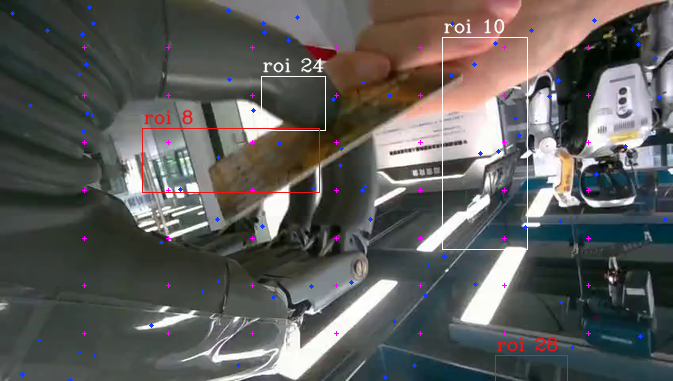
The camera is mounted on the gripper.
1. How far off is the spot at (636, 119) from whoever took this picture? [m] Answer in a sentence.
Relative to the camera, the spot at (636, 119) sits at a depth of 1.47 m.
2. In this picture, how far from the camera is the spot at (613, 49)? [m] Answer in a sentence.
From the viewpoint of this photo, the spot at (613, 49) is 1.51 m away.
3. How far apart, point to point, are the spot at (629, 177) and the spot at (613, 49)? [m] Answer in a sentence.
As the crow flies, the spot at (629, 177) to the spot at (613, 49) is 0.60 m.
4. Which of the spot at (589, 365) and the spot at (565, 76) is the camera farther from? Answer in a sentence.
Measured from the camera, the farther of the spot at (589, 365) and the spot at (565, 76) is the spot at (589, 365).
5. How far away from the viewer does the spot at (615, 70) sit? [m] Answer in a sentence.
Seen from the camera, the spot at (615, 70) lies at a depth of 1.45 m.
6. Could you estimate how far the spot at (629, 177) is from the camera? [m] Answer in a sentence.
The camera's distance to the spot at (629, 177) comes out to 1.62 m.
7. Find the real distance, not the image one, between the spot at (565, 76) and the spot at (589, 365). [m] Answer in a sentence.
A straight line from the spot at (565, 76) to the spot at (589, 365) would be 1.53 m long.
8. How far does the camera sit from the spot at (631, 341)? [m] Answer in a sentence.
The camera sees the spot at (631, 341) at a depth of 1.60 m.
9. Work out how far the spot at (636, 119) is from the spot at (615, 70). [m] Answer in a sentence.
The direct distance between the spot at (636, 119) and the spot at (615, 70) works out to 0.23 m.
